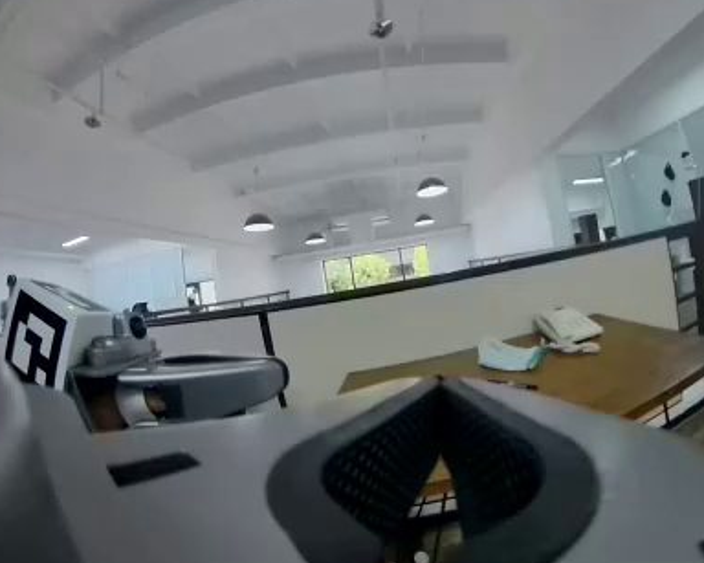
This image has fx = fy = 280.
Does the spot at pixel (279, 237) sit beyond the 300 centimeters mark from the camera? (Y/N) Y.
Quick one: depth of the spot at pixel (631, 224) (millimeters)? 2770 millimeters.
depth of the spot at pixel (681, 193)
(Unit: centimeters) 180.5 centimeters.
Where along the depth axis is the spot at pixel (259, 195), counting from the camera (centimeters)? 559.4 centimeters.
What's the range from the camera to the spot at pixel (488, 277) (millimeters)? 918 millimeters.
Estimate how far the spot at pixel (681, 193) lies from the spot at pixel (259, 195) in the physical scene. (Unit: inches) 284.4 inches.
